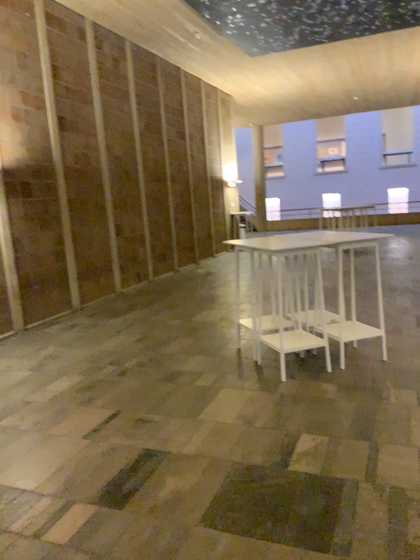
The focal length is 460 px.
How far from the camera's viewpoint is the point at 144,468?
9.38 ft

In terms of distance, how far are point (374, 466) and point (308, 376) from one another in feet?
4.77

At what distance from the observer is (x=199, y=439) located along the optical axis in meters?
3.16

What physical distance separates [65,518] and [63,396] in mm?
1715

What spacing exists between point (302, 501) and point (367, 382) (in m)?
1.70

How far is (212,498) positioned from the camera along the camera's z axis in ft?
8.25

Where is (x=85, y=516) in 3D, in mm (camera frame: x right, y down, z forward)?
(-654, 1281, 2455)

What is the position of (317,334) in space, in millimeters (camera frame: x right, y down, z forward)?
(1061, 597, 4559)

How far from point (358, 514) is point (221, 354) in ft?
8.50

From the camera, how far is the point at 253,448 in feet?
9.82

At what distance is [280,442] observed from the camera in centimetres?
305

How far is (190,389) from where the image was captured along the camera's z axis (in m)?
4.03

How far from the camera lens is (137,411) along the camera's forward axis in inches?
144

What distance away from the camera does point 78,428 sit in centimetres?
344

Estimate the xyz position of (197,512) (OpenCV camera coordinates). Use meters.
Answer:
(-0.06, 1.24, 2.42)

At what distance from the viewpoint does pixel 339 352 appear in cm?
456
